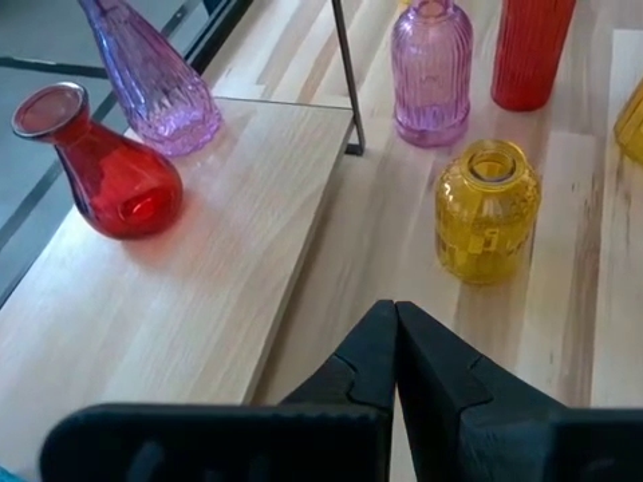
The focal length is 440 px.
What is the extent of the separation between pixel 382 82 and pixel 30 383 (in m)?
0.371

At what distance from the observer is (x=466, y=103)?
0.346 metres

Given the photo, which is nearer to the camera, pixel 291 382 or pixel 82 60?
pixel 291 382

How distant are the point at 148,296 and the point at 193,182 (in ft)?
0.311

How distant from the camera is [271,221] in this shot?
0.307 meters

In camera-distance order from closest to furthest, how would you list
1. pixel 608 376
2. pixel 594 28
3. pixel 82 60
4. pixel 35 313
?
pixel 608 376 < pixel 35 313 < pixel 594 28 < pixel 82 60

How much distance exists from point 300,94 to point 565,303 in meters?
0.310

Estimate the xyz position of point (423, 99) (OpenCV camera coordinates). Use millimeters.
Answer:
(80, -110, 332)

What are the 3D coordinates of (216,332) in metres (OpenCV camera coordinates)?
(-0.064, 0.056, 0.272)

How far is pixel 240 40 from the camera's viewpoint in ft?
1.671

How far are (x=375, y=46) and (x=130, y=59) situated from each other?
0.254 m

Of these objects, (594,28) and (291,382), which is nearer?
(291,382)

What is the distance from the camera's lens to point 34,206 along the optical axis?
1.717m

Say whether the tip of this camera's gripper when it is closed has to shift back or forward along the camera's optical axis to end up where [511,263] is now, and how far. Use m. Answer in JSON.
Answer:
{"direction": "forward", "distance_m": 0.163}

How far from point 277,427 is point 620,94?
1.433 ft

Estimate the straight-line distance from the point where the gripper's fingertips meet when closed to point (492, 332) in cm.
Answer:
19.6

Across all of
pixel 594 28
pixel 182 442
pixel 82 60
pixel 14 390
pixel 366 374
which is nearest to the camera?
pixel 182 442

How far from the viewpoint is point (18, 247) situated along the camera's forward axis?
1624mm

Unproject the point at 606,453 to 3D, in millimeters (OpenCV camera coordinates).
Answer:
(24, 18, 34)

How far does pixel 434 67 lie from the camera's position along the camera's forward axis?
1.018ft

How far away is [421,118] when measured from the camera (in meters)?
0.348

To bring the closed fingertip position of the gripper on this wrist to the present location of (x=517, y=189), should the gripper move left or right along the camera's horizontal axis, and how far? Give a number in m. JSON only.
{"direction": "right", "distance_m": 0.086}

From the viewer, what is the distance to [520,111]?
36.7 cm

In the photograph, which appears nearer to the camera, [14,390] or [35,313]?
[14,390]

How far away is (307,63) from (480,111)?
0.192m

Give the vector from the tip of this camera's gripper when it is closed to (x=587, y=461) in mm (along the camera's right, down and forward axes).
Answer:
(3, -1, -74)

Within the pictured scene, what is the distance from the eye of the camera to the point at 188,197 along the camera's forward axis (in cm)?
33.6
